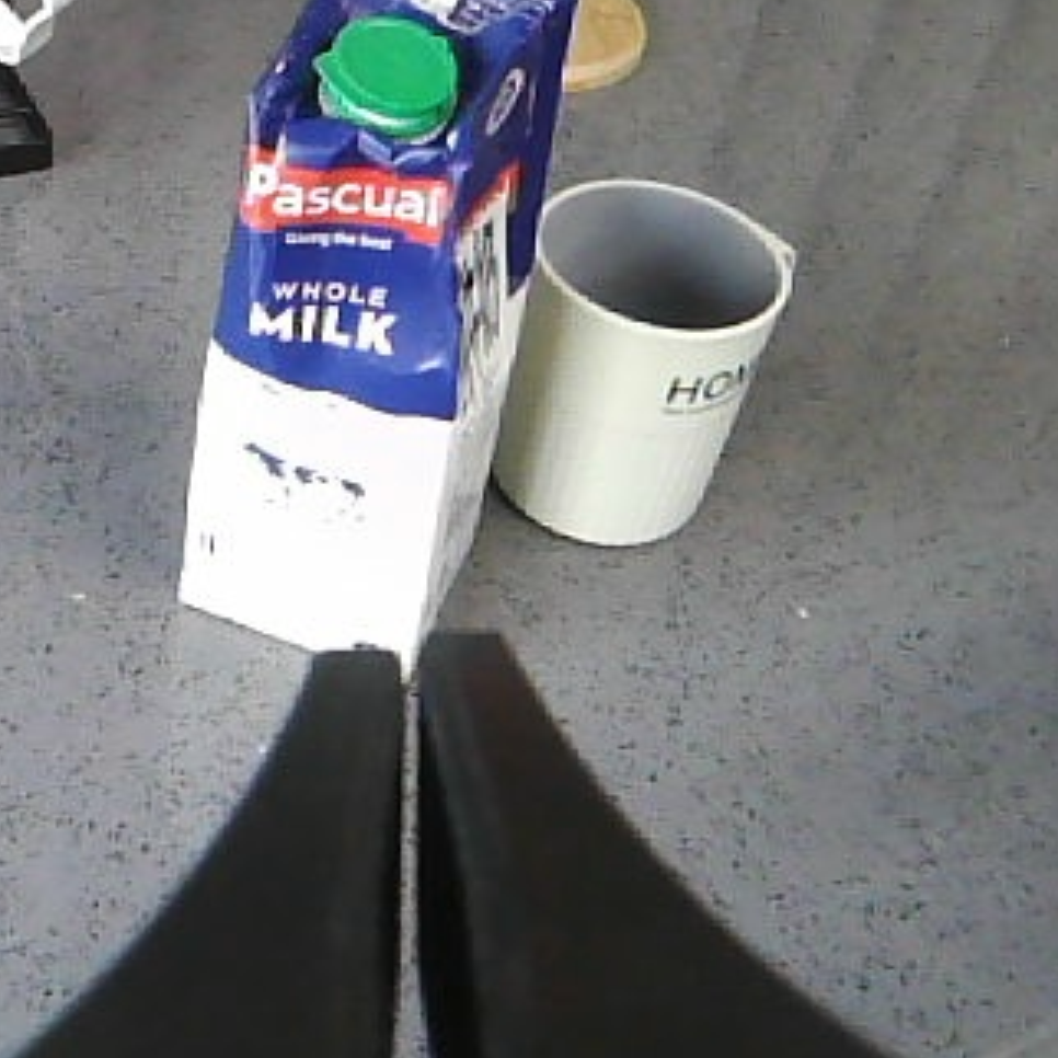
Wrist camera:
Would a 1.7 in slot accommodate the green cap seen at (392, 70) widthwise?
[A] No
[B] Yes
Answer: B
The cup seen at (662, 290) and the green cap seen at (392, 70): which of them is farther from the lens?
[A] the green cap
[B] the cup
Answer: B
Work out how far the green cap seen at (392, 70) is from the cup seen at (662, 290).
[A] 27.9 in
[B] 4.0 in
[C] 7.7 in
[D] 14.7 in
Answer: C
